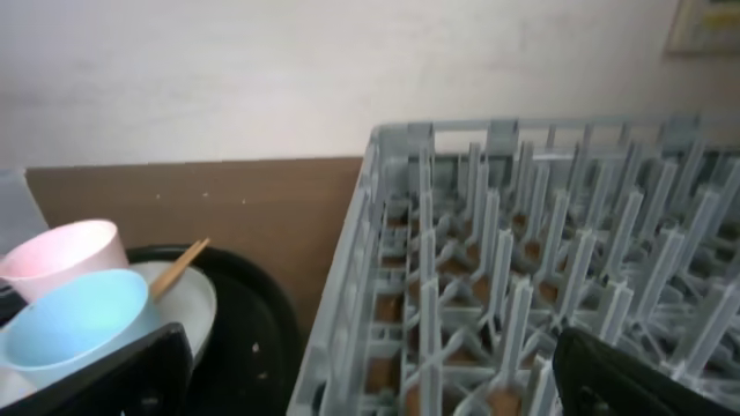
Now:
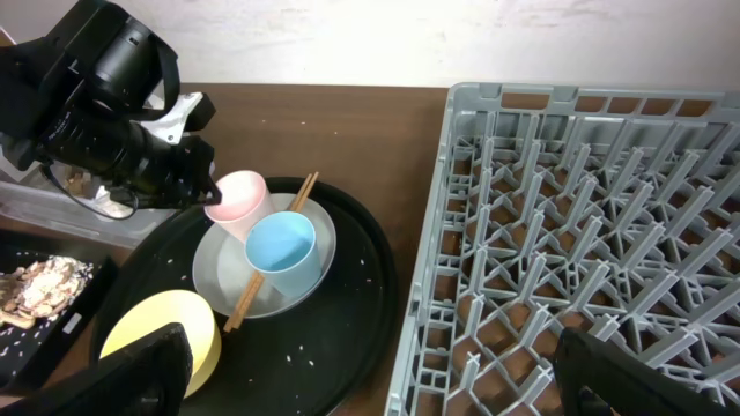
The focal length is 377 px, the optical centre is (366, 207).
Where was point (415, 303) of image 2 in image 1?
[318, 385]
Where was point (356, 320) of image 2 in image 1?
out of view
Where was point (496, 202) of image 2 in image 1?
[444, 253]
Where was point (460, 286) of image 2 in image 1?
[406, 367]
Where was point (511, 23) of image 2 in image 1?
[435, 81]
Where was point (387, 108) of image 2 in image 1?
[310, 175]
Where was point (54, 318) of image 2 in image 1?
out of view
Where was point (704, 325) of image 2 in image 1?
out of view
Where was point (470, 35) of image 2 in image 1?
[394, 95]
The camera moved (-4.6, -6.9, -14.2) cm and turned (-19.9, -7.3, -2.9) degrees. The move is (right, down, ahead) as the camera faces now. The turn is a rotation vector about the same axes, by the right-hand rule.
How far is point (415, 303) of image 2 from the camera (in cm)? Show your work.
In image 1: (318, 385)
Lens distortion: small
With the camera's turn undone = (318, 385) rotated by (19.9, 7.3, 2.9) degrees = (364, 240)
Shift in y = 240 - 303 = -63 px
Pixels from centre = 240 - 207 = 33 px
Depth = (focal length * move down - pixels from centre * move ahead) / shift = (377 * (-6.9) - 33 * (-14.2)) / (-63) = (-2601.3 - (-468.6)) / (-63) = -2132.7 / (-63) = 33.9 cm
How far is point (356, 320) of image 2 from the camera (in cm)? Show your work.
In image 1: out of view, so can't triangulate
Estimated depth ~ 42.3 cm
